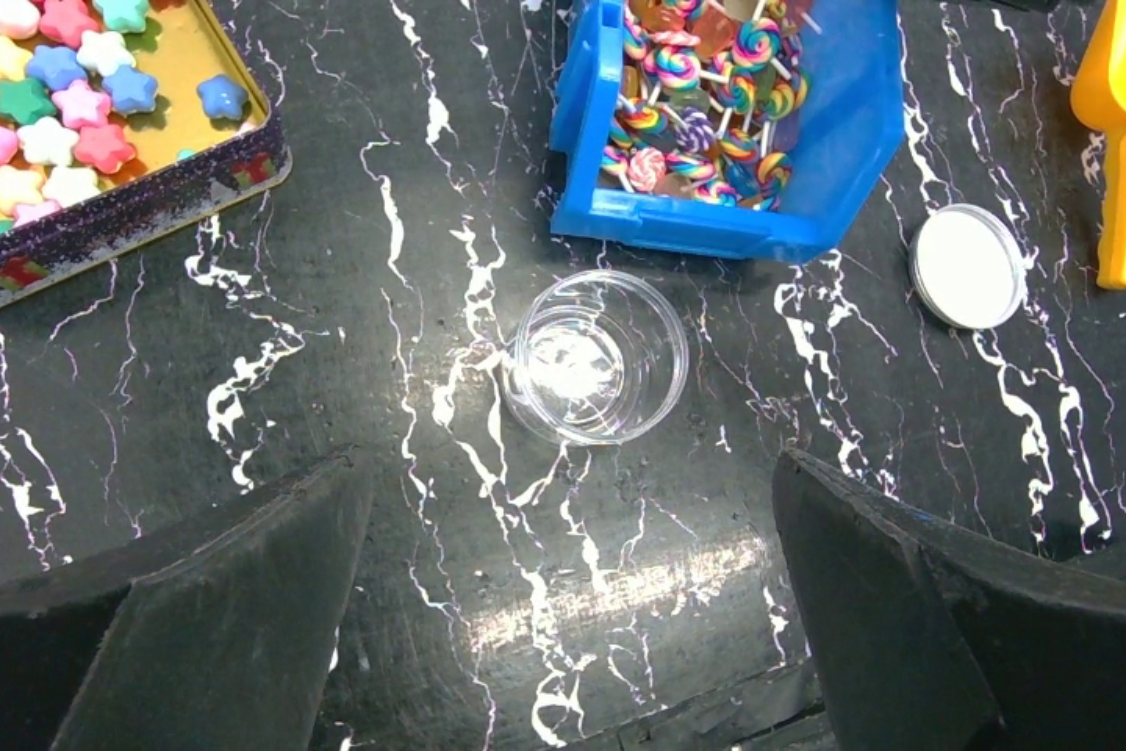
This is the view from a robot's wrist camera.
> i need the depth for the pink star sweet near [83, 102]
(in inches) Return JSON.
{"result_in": 12.5}
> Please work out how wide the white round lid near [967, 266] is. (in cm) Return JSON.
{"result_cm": 8.5}
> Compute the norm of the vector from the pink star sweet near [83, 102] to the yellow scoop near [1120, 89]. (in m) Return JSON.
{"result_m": 0.628}
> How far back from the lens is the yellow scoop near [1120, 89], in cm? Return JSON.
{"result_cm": 45.9}
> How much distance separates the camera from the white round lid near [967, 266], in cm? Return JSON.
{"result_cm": 44.9}
